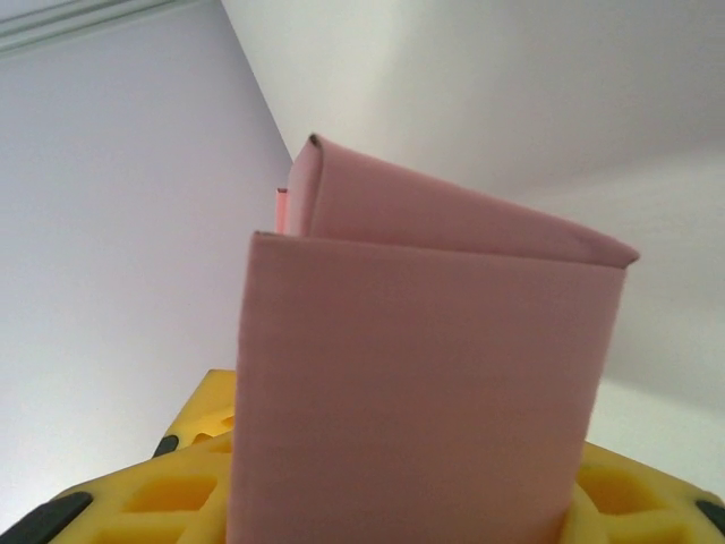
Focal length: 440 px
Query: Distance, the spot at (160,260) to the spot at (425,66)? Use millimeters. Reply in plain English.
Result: The direct distance between the spot at (160,260) and the spot at (425,66) works out to 622 mm.
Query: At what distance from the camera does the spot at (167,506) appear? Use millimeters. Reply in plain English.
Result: The depth of the spot at (167,506) is 66 mm.
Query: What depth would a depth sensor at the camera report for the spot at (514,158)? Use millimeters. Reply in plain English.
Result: The spot at (514,158) has a depth from the camera of 199 mm.
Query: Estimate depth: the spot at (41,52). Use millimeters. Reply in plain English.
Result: The depth of the spot at (41,52) is 678 mm.
